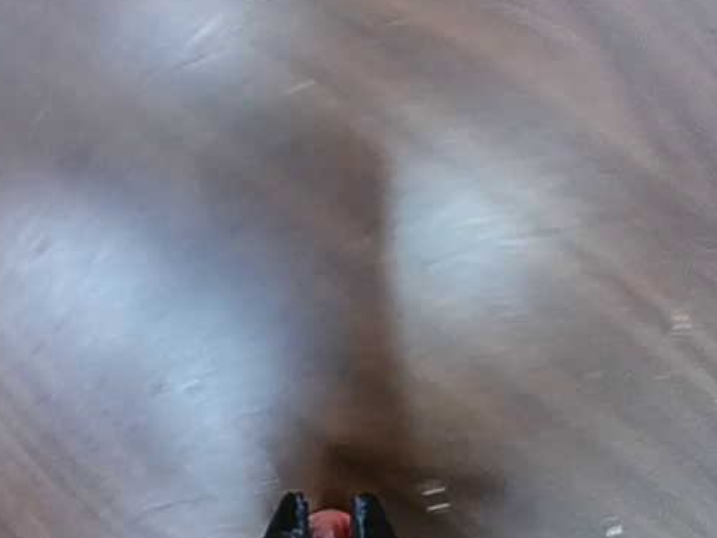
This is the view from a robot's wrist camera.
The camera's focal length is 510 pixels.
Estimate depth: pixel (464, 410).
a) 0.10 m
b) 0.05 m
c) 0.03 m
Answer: a)
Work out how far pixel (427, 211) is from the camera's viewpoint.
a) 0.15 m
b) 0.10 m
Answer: b)
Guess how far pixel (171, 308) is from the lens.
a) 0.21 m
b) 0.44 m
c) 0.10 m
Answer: c)
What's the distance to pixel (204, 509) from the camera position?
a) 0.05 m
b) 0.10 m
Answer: b)
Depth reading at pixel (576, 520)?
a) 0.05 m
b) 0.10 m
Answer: b)
